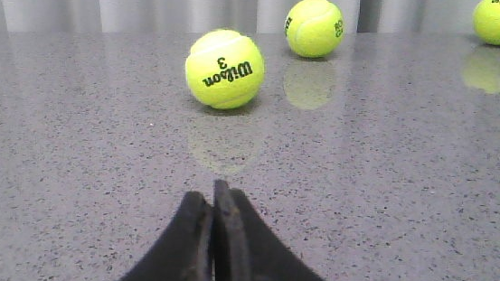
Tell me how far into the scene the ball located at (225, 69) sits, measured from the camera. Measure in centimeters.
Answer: I'd say 35.7 centimeters.
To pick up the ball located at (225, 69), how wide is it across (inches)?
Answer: I'd estimate 2.7 inches.
